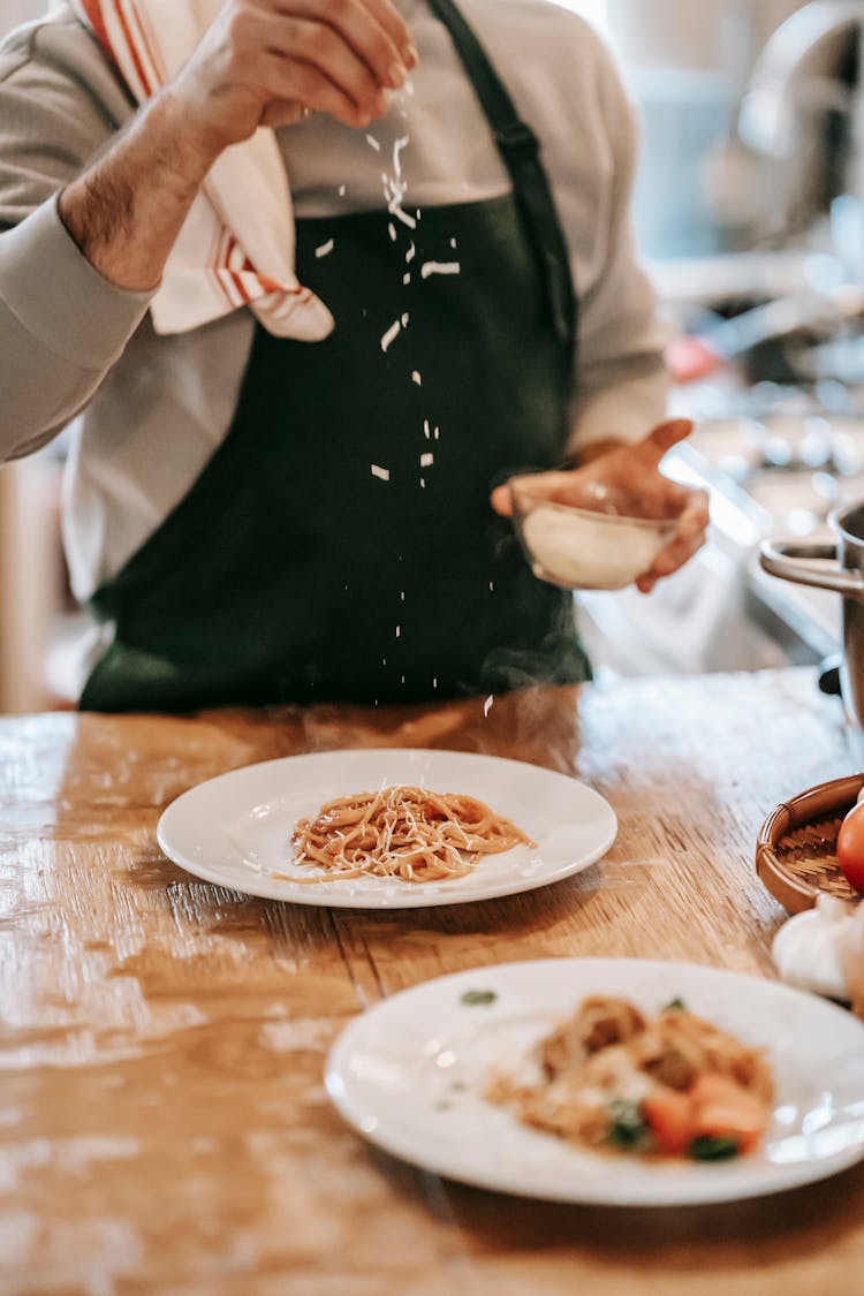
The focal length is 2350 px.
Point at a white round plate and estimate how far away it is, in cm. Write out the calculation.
Position in the image: (297, 787)
Opposite edges: (157, 830), (615, 821)
Size in pixels = sqrt((615 - 157)^2 + (830 - 821)^2) = 458 px
Physical size ≈ 27.7 cm
Distance from the camera = focal length * physical size / size in pixels = 2350 * 27.7 / 458 = 142.1 cm
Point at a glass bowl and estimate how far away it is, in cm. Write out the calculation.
Position in the image: (586, 538)
Opposite edges: (513, 525), (659, 551)
Size in pixels = sqrt((659 - 513)^2 + (551 - 525)^2) = 148 px
Physical size ≈ 10.1 cm
Distance from the camera = focal length * physical size / size in pixels = 2350 * 10.1 / 148 = 160.4 cm
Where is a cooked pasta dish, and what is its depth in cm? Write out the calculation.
Position in the image: (644, 1084)
Opposite edges: (497, 1076), (771, 1097)
Size in pixels = sqrt((771 - 497)^2 + (1097 - 1076)^2) = 275 px
Physical size ≈ 13.2 cm
Distance from the camera = focal length * physical size / size in pixels = 2350 * 13.2 / 275 = 112.8 cm
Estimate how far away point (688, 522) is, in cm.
162.4
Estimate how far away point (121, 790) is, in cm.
150.0
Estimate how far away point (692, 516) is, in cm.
163.5
